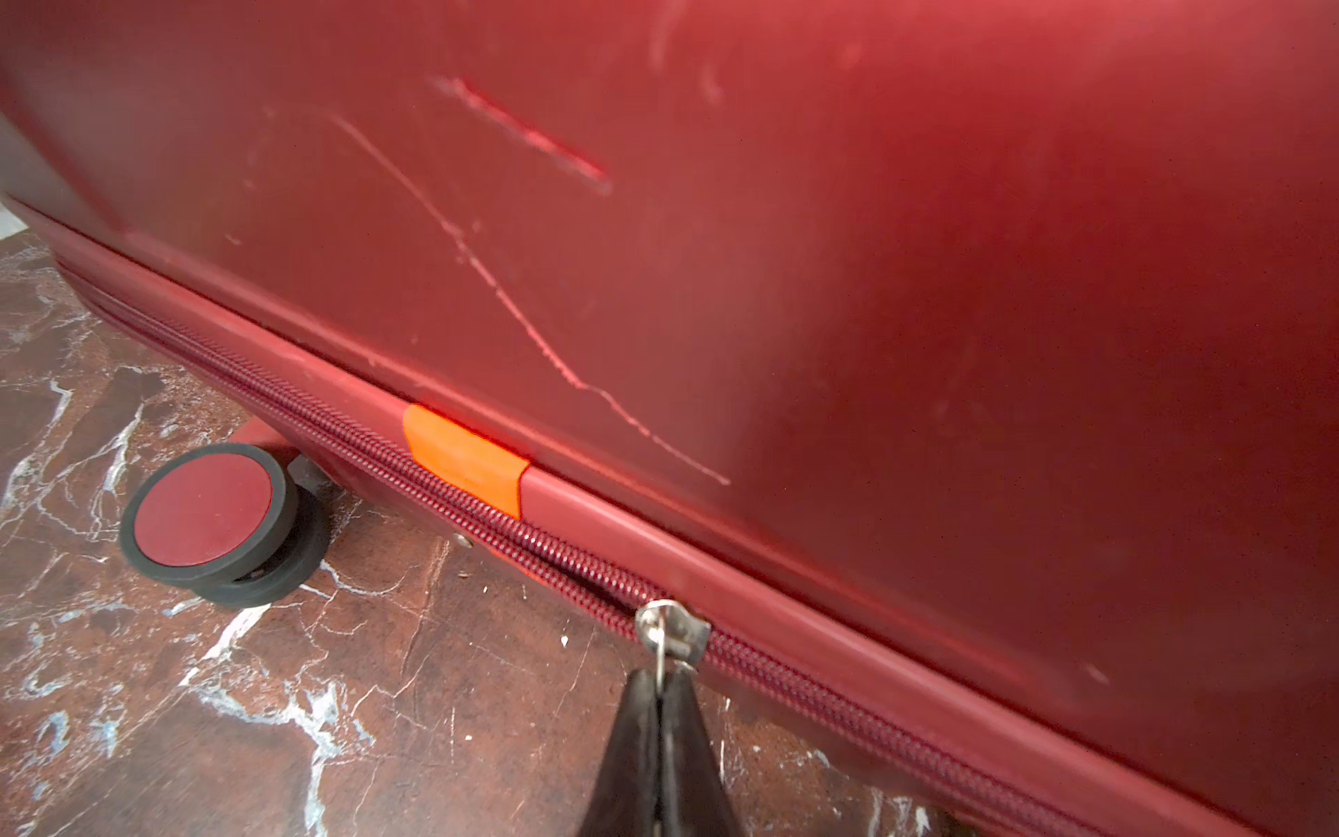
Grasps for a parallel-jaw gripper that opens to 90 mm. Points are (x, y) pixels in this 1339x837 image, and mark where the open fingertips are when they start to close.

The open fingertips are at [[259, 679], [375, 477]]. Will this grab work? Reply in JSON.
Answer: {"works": false, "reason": "slips"}

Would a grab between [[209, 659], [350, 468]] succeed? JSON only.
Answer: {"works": true}

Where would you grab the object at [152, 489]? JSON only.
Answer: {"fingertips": [[167, 624], [323, 469]]}

